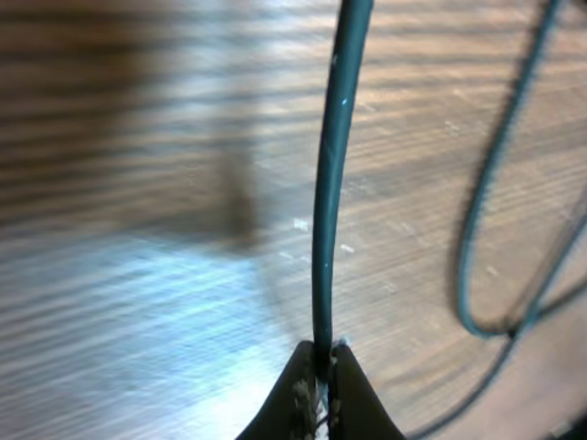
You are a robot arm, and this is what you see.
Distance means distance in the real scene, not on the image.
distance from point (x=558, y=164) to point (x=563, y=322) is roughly 0.12 m
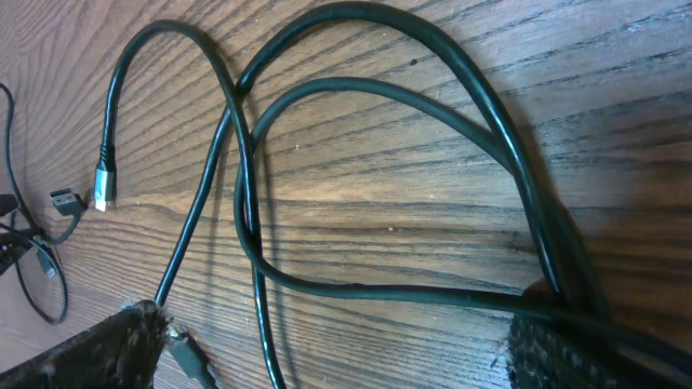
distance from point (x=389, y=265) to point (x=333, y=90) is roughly 0.06 m
